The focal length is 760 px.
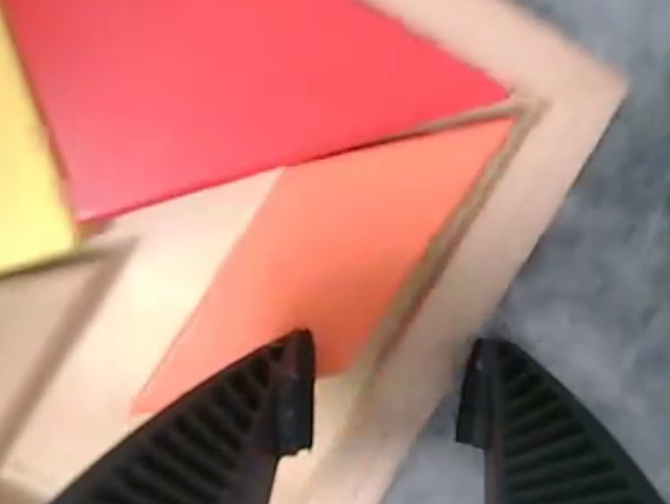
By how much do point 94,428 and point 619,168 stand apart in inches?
3.76

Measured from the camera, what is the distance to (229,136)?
4.39 inches

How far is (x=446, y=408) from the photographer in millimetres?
129

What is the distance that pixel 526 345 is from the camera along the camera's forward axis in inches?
4.99

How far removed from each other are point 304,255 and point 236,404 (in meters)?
0.025

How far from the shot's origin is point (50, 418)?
12.9cm

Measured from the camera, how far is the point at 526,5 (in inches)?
4.52

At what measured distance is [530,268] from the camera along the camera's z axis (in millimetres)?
124

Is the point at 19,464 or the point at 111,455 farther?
the point at 19,464

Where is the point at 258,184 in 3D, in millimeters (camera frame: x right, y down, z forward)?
(-12, -11, 119)

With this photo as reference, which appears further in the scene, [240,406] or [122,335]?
[122,335]

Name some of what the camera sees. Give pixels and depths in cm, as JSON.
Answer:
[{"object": "red triangle", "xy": [197, 31], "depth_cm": 10.9}]

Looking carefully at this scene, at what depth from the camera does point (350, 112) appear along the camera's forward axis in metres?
0.110

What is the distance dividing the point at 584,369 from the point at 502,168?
1.53 inches

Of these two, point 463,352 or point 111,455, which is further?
point 463,352

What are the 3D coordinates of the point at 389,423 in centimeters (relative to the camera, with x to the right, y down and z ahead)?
(0.9, 2.7, 12.0)

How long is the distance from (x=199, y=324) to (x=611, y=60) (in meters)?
0.076

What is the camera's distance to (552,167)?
0.112 m
